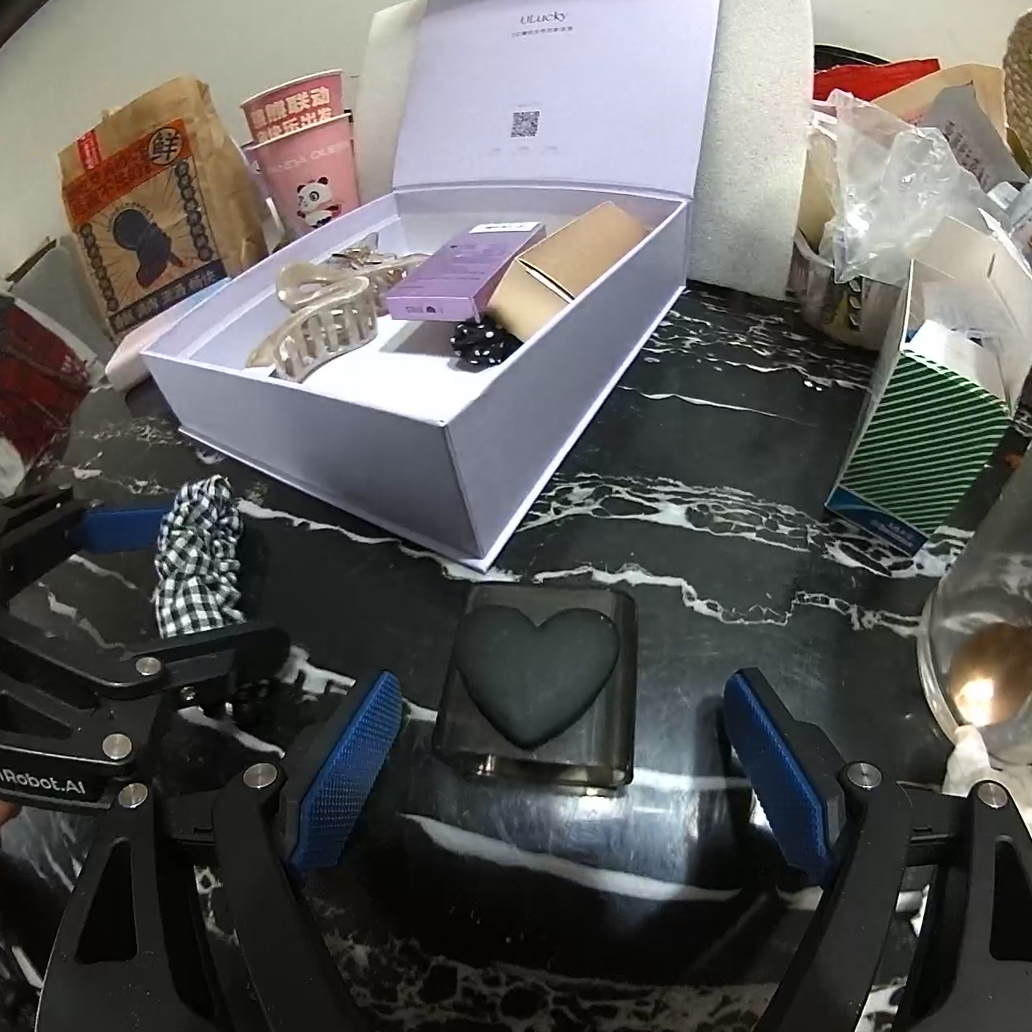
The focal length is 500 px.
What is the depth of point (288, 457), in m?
0.17
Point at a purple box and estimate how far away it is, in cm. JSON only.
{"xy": [454, 284], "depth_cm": 20.3}
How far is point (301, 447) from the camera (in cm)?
15.5
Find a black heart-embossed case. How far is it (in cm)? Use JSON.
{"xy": [592, 754], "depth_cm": 9.2}
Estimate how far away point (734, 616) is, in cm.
14.2
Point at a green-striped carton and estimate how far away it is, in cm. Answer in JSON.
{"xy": [957, 353], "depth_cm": 10.5}
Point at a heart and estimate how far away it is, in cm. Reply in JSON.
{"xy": [530, 678], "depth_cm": 9.9}
